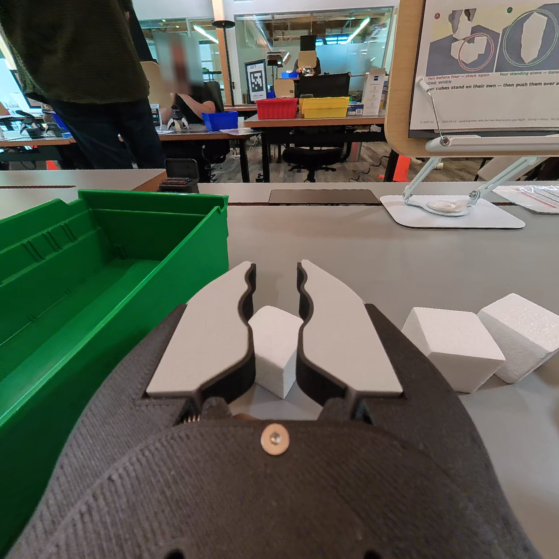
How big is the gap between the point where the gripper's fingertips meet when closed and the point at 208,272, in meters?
0.147

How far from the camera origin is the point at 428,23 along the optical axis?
0.316 m

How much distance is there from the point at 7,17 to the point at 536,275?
5.466ft

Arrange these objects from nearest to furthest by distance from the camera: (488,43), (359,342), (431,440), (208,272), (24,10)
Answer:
(431,440)
(359,342)
(208,272)
(488,43)
(24,10)

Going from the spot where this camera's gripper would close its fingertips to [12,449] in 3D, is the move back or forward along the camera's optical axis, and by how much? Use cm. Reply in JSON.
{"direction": "back", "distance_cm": 5.0}

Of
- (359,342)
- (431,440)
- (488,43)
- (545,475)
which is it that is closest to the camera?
(431,440)

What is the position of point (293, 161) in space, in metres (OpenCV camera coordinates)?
(0.120, -1.025, 2.042)

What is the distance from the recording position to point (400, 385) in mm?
64

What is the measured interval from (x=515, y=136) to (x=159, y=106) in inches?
75.82

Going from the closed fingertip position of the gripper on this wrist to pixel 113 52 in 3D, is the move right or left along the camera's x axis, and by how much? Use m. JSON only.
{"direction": "left", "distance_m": 0.675}

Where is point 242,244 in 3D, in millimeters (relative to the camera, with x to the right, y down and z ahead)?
(-62, -58, 396)

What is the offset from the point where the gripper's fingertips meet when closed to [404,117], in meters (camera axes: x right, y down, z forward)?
(0.185, -0.229, 0.201)

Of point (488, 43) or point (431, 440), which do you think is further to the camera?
point (488, 43)

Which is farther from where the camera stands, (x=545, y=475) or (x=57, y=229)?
(x=57, y=229)

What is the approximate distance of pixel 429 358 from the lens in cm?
17.5

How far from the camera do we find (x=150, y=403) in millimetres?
60

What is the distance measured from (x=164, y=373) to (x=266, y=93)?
2.814 m

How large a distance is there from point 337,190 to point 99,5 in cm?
118.1

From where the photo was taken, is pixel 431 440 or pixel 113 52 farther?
pixel 113 52

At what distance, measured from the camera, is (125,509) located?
41 millimetres

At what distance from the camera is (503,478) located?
151 millimetres

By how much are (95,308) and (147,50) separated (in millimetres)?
1835

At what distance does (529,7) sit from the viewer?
0.985ft

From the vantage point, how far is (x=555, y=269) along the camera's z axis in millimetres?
322

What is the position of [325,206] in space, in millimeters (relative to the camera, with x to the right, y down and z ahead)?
(102, -163, 525)

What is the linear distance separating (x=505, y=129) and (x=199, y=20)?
7247mm

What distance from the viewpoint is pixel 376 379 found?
6.6 centimetres
